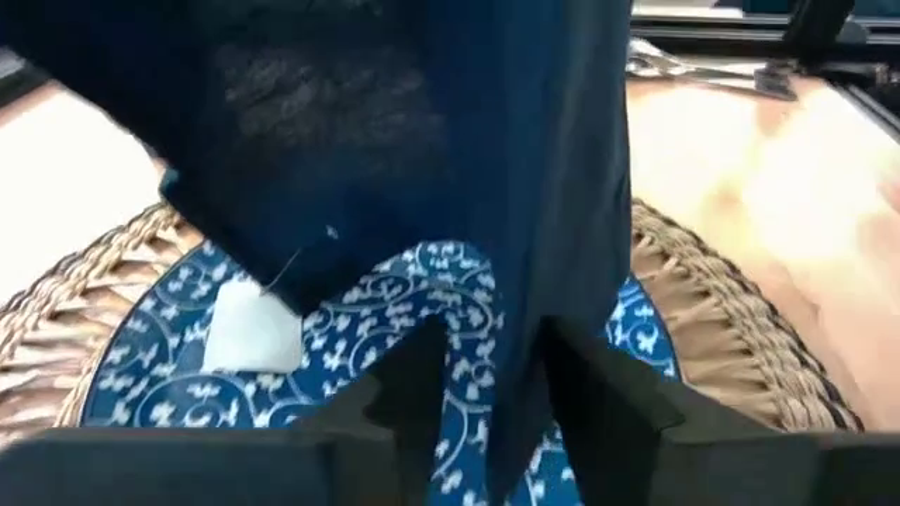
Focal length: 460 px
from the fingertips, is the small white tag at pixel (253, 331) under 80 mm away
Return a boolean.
False
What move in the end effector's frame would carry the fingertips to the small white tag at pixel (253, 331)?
94 mm to the left; 39 mm down; 72 mm forward
